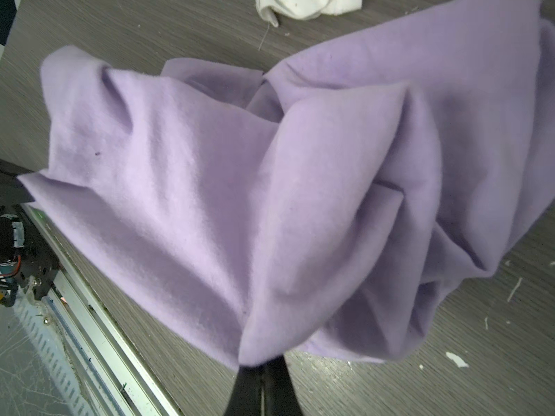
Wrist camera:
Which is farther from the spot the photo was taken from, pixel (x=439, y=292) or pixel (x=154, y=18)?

pixel (x=154, y=18)

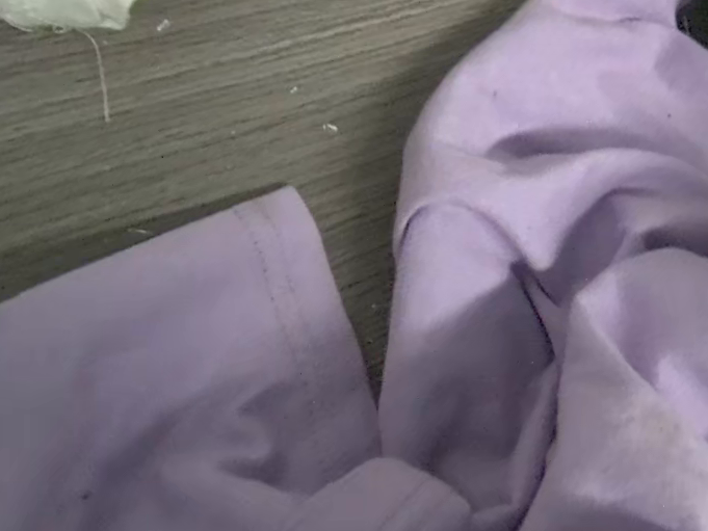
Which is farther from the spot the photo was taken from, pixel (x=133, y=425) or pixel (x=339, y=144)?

pixel (x=339, y=144)

